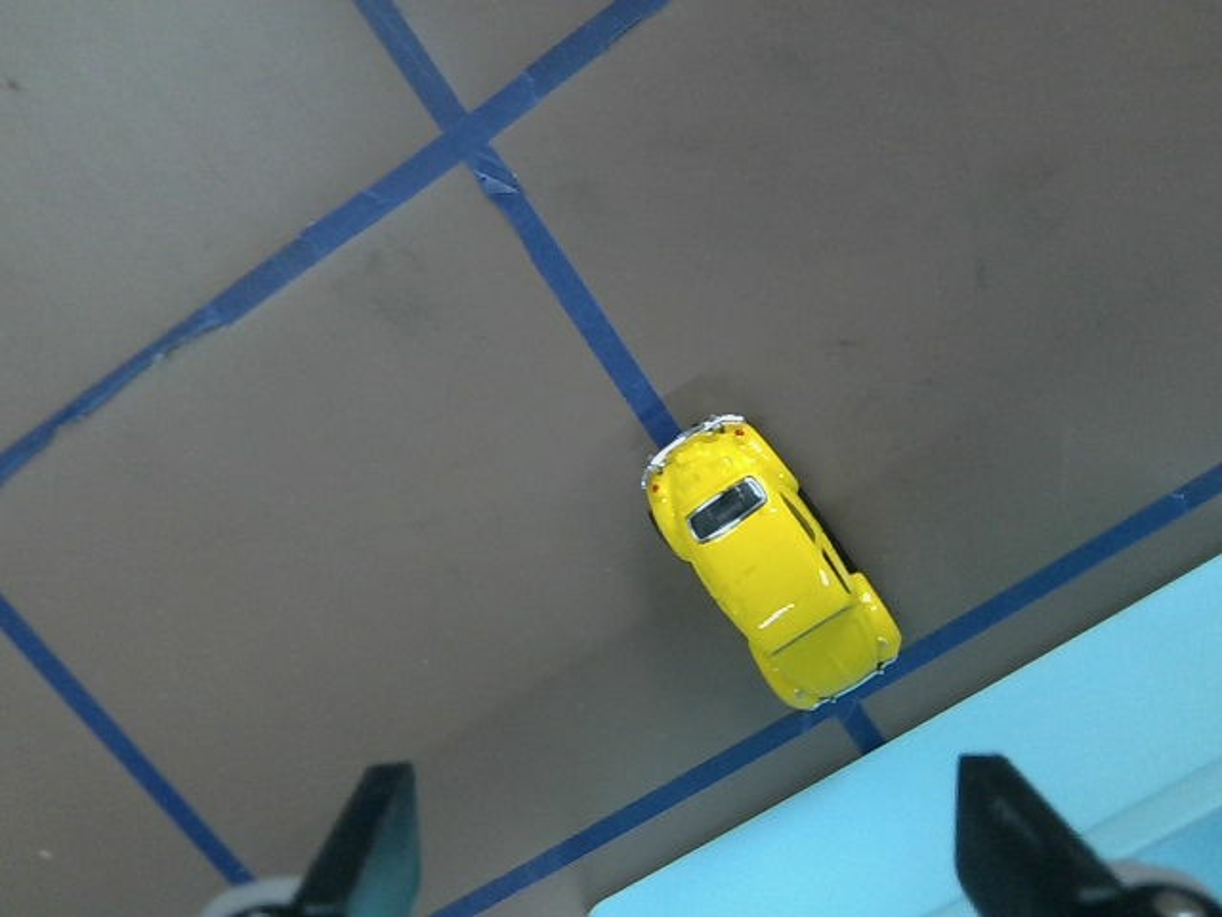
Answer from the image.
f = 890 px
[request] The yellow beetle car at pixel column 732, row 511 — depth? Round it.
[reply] 28 cm.
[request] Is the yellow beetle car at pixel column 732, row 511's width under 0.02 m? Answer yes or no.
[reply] No.
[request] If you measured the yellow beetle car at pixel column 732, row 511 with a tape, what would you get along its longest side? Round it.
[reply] 10 cm.
